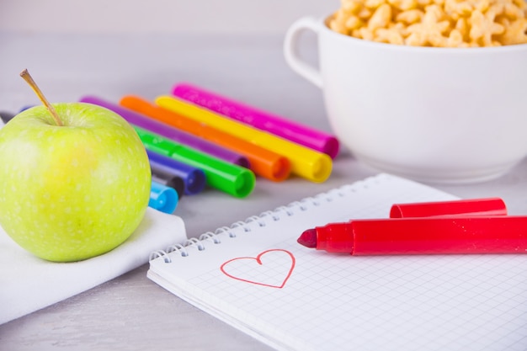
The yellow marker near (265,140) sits 69 cm from the camera.
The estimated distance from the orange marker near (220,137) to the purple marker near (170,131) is 3 cm.
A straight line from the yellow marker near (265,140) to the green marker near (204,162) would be 5 cm long.
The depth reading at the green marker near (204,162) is 66 cm.
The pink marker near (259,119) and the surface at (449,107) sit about 14 cm from each other.
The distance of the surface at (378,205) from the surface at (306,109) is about 20 cm.
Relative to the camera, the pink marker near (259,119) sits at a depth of 72 cm.
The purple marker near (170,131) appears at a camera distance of 69 cm.
